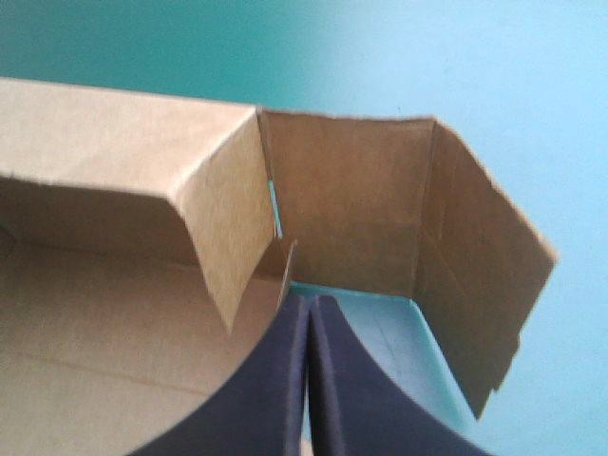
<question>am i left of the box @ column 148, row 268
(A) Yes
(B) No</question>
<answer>(B)</answer>
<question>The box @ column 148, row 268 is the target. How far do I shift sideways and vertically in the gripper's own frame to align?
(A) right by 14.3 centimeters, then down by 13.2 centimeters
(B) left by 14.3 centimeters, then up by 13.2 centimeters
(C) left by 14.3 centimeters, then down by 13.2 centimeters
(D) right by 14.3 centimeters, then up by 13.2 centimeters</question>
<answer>(C)</answer>
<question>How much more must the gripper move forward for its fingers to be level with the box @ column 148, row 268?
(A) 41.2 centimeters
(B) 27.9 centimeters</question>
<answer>(B)</answer>
